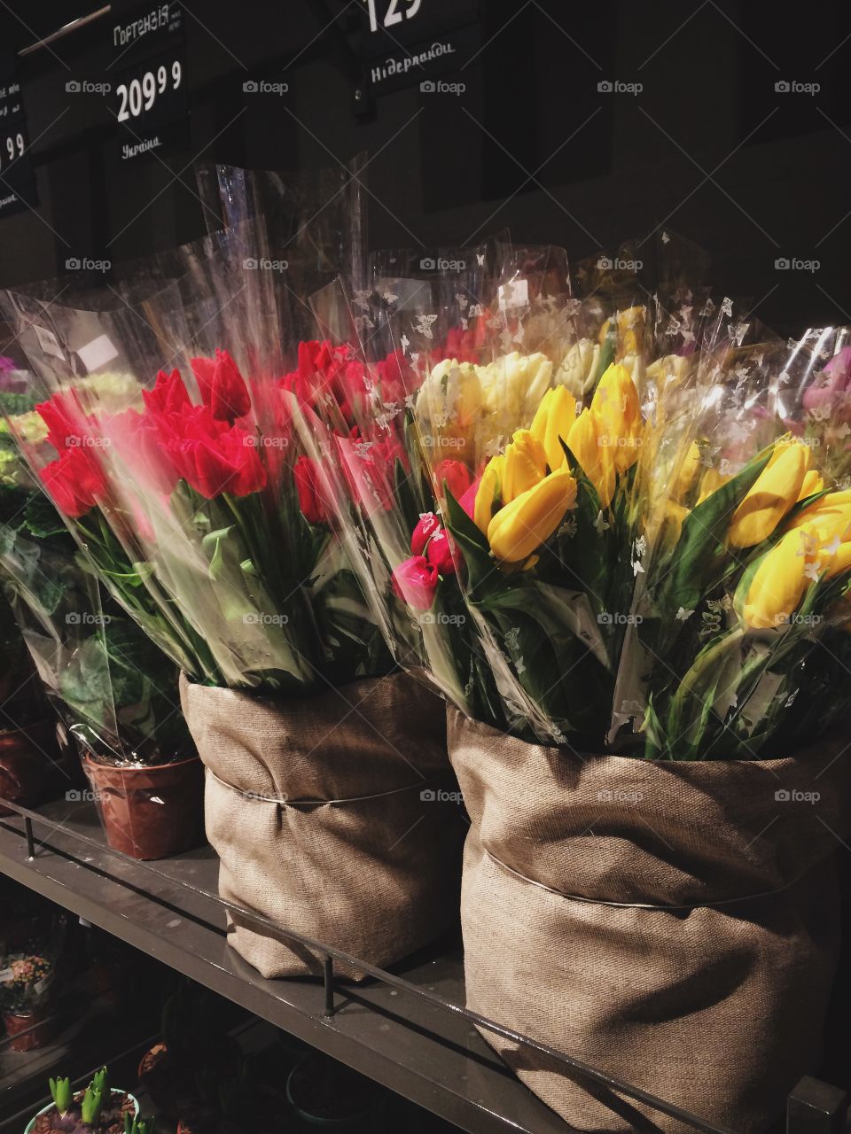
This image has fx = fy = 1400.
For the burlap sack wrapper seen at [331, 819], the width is 22 centimeters.
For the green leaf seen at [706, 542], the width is 4 centimeters.
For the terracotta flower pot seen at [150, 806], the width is 11 centimeters.
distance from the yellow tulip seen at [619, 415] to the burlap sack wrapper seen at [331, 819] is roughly 40 centimeters
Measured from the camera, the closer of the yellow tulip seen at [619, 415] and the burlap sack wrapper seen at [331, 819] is the yellow tulip.
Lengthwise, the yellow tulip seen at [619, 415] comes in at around 7 centimeters.
